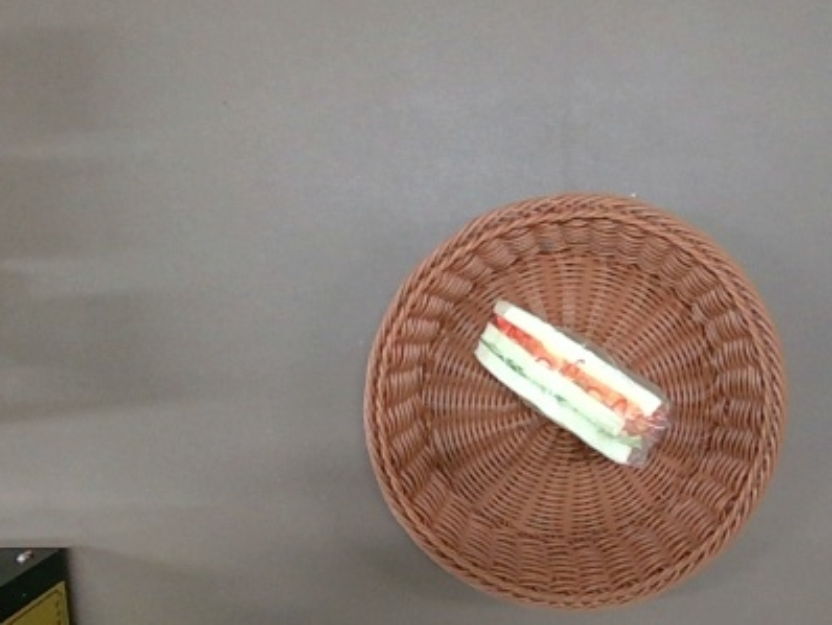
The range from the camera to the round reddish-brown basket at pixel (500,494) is 61.9 cm.
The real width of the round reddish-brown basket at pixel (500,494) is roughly 29.0 cm.
